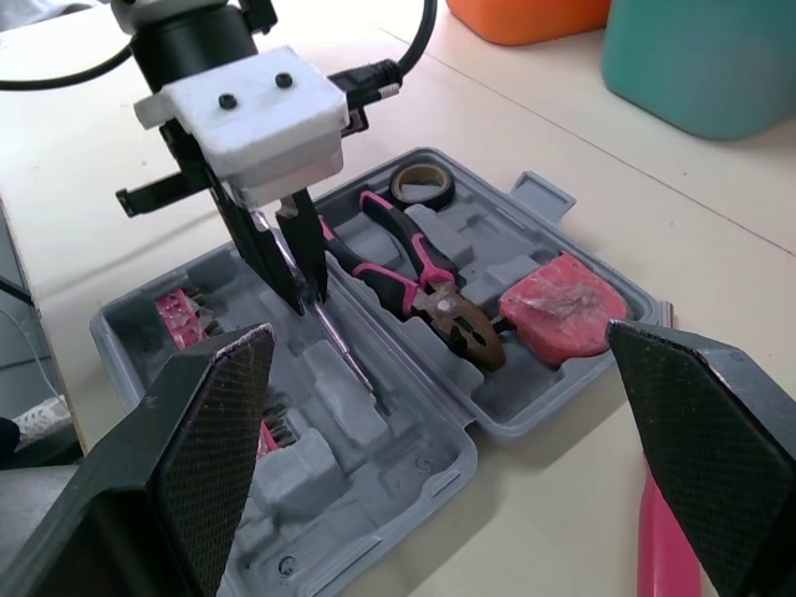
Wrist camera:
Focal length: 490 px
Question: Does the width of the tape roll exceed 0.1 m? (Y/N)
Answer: N.

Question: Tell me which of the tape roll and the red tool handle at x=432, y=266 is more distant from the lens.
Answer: The tape roll.

